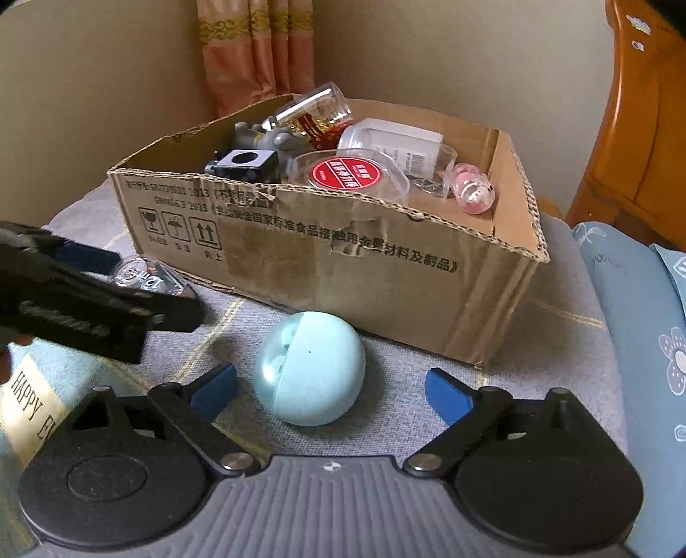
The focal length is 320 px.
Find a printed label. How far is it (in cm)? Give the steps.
Pixel: (337, 173)
Edges: (309, 172), (382, 175)
Apparent span = sqrt((382 - 309)^2 + (175 - 172)^2) = 73 px
Actual span: about 4.6 cm
Distance from the camera = focal length * actual span / apparent span = 320 * 4.6 / 73 = 20.2 cm
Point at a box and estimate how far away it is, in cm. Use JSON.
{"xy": [434, 277], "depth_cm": 12.7}
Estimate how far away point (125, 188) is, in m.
0.163
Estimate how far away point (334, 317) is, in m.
0.158
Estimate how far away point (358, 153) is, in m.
0.210
